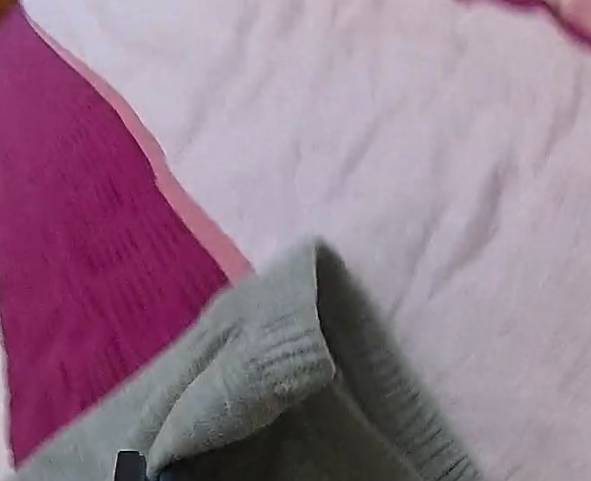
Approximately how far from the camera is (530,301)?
0.586 ft

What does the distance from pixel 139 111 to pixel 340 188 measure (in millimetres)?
223

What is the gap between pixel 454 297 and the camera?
195 millimetres

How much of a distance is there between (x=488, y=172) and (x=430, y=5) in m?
0.128

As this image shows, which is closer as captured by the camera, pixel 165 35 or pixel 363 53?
pixel 363 53

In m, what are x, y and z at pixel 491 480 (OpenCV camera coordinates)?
(0.069, 0.074, 0.155)

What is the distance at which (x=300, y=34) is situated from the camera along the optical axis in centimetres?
33.2

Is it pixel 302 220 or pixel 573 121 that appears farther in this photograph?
pixel 302 220

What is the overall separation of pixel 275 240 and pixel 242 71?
14.8 centimetres

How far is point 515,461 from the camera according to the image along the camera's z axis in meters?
0.154

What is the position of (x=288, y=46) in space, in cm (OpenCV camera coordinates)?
(0.1, -12.7, 33.4)

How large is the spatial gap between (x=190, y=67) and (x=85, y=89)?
0.567 feet

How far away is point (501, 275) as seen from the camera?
7.44 inches

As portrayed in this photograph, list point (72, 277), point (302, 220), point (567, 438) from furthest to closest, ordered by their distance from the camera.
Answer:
point (72, 277) > point (302, 220) > point (567, 438)

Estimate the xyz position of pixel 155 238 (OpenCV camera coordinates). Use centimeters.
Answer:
(-8.3, -0.2, 31.0)

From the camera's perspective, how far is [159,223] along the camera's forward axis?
31.4 centimetres

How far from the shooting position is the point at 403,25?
287 mm

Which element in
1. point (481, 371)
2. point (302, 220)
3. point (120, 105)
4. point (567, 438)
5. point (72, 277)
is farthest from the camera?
point (120, 105)

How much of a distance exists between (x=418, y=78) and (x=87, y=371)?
241 mm

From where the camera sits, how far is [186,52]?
0.409m

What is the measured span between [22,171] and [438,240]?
444mm

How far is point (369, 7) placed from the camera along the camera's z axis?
0.311 meters

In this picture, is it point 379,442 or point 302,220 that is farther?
point 302,220
